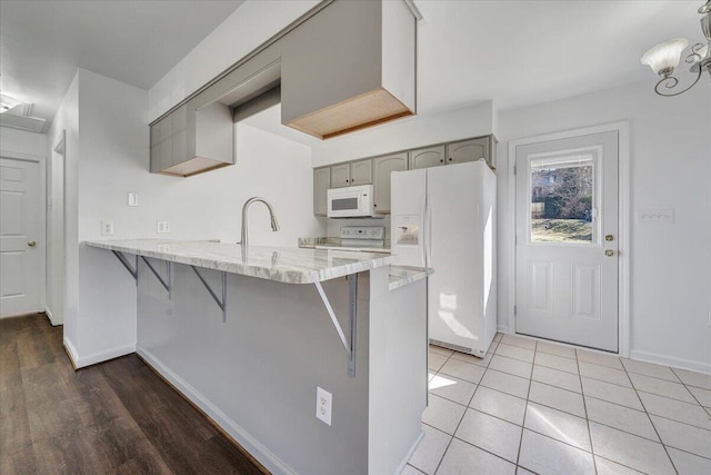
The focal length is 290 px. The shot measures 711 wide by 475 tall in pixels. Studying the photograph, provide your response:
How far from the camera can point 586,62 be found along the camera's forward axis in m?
2.27

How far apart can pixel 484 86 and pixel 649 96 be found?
54.2 inches

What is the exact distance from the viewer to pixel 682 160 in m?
2.39

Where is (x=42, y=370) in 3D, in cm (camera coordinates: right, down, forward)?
(-247, 105, 231)

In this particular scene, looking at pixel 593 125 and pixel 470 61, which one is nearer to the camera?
pixel 470 61

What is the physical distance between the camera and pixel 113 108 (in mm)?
2516

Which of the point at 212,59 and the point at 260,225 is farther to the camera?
the point at 260,225

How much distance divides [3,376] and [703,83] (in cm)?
582

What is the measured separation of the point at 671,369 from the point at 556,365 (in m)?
0.88

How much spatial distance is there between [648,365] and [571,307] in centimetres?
66

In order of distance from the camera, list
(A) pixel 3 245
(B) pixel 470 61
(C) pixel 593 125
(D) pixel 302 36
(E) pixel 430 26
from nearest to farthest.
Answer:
1. (D) pixel 302 36
2. (E) pixel 430 26
3. (B) pixel 470 61
4. (C) pixel 593 125
5. (A) pixel 3 245

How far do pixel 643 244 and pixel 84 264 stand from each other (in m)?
4.70

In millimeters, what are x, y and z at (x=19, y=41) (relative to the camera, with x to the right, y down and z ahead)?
(-2260, -1315, 1969)

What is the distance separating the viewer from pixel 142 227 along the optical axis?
2.62 m

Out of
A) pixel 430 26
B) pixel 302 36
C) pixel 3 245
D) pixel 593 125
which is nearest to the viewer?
pixel 302 36

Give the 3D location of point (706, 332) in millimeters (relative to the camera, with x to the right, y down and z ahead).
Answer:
(2779, 749, 2320)

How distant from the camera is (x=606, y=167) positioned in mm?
2691

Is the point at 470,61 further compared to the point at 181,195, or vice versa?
the point at 181,195

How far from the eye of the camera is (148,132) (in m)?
2.71

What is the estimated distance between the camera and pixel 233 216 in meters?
3.32

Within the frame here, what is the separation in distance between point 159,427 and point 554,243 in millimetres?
3531

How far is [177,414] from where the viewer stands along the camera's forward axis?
179 centimetres

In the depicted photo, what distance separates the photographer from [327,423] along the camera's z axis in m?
1.19
